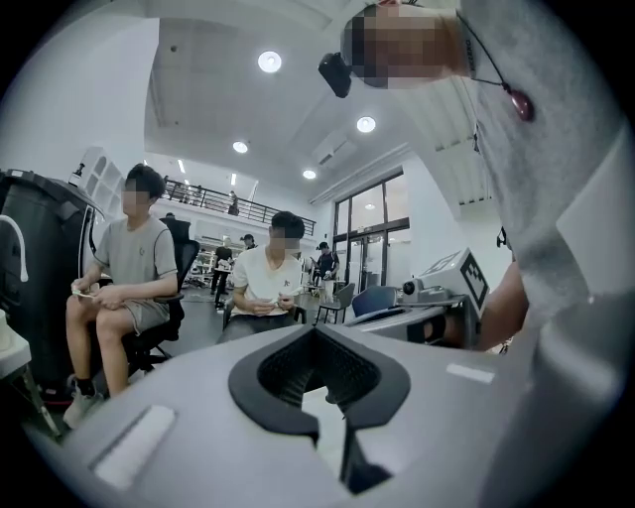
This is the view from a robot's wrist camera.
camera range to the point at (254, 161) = 560.7 centimeters.
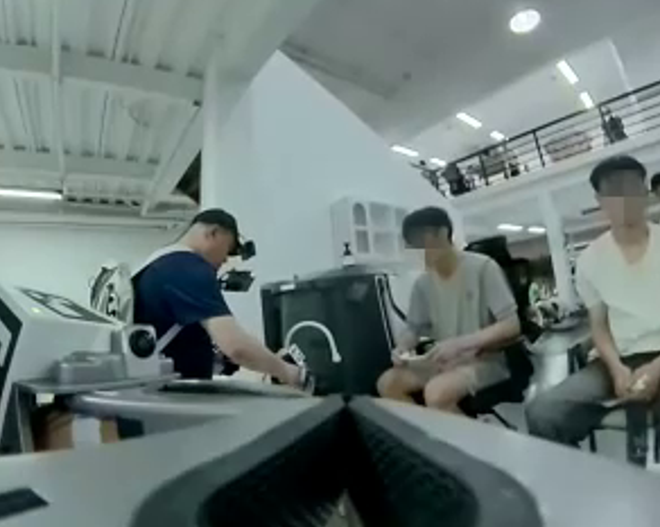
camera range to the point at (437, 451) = 7.5 centimeters.
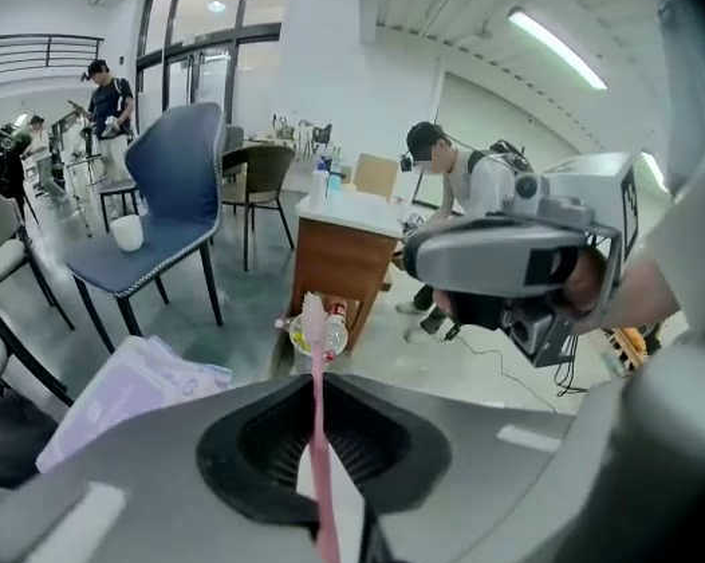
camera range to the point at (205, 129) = 41.2 centimeters.
